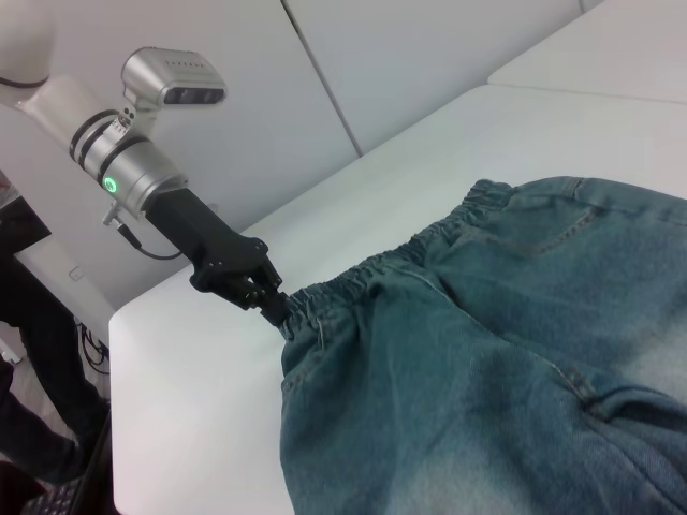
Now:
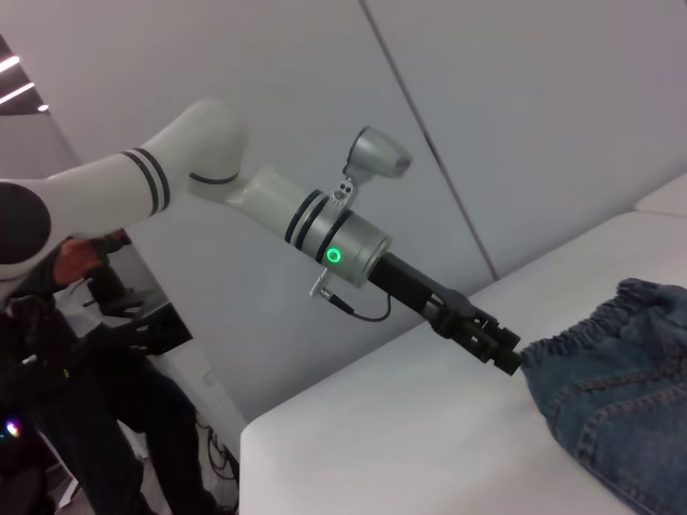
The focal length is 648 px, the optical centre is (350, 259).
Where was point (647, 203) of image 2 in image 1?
[499, 76]
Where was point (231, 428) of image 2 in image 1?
[102, 321]
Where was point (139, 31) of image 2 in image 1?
out of view
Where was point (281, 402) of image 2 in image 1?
[150, 289]
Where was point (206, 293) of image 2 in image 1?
[55, 179]
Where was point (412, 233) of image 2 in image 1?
[275, 110]
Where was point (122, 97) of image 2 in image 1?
out of view
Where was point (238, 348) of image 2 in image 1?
[98, 236]
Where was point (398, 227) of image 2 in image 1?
[260, 104]
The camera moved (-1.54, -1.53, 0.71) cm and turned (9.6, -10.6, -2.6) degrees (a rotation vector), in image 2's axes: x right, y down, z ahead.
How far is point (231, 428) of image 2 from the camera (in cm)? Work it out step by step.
Match in image 1: (102, 321)
Lens distortion: small
With the camera's turn undone = (102, 321) rotated by (-9.6, 10.6, 2.6) degrees = (222, 419)
Shift in x = 222 − 231 = -9 px, too small to triangulate
Estimated depth ≈ 165.8 cm
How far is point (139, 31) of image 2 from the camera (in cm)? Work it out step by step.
Match in image 1: out of view, so can't triangulate
Estimated depth ≈ 75.9 cm
